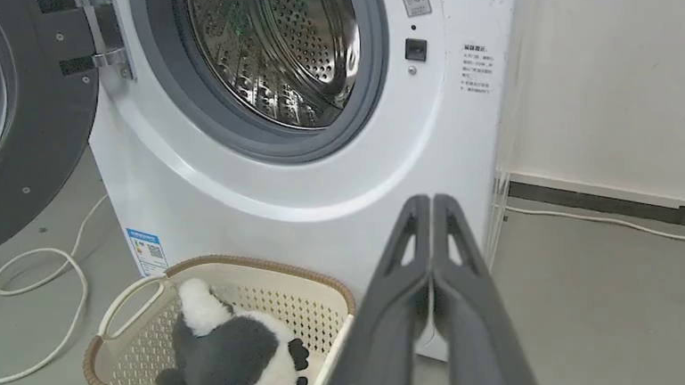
[request] depth check: the surface at (423, 94) vs the surface at (595, 351), which is farther
Answer in JSON.
[reply] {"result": "surface at (595, 351)"}
[request] Who is nearer to the camera, the surface at (292, 24) or the surface at (347, 198)? Answer in JSON.
[reply] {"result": "surface at (347, 198)"}
[request] Tell me the distance from the camera to the surface at (411, 77). In millimeters, please. Answer in JSON.
[reply] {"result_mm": 457}
[request] Range to the surface at (232, 4)? In millimeters, please. Answer in JSON.
[reply] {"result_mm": 695}
[request] Checking: how far is the surface at (75, 45) from my camera right now? In millimeters, please. Answer in JSON.
[reply] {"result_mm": 575}
[request] How long would a straight line from the surface at (423, 94) to the surface at (292, 24) be? In millimeters, please. Answer in JSON.
[reply] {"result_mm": 437}
[request] distance the surface at (232, 4) and the surface at (411, 77)
In millimeters, please. Answer in JSON.
[reply] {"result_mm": 376}
